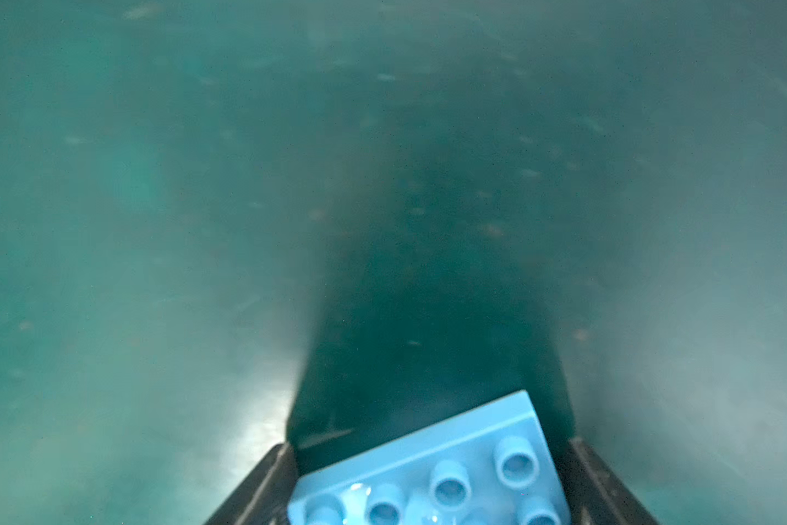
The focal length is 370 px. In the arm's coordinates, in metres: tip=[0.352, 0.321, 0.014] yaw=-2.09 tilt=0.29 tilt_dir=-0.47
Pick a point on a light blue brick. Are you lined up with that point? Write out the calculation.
Light blue brick: at (433, 498)
Going straight down, the gripper lands at: (419, 470)
Error right in the picture ~ 0.003 m
Error up in the picture ~ 0.009 m, ignoring height (the point only appears below the landing spot because of the viewpoint)
Picture right, in the arm's axes = (cos(yaw), sin(yaw)) = (cos(-2.09), sin(-2.09)) = (-0.496, -0.868)
Picture up, in the arm's axes = (-sin(yaw), cos(yaw)) = (0.868, -0.496)
Move = error right * picture right + error up * picture up = 0.003 * (-0.496, -0.868) + 0.009 * (0.868, -0.496) = (0.006, -0.007) m
Goal = tip + move = (0.352, 0.321) + (0.006, -0.007) = (0.358, 0.314) m
Length of the move = sqrt(0.006**2 + (-0.007)**2) = 0.009 m
Lined up (within 0.02 m)? 0.009 < 0.02, so yes
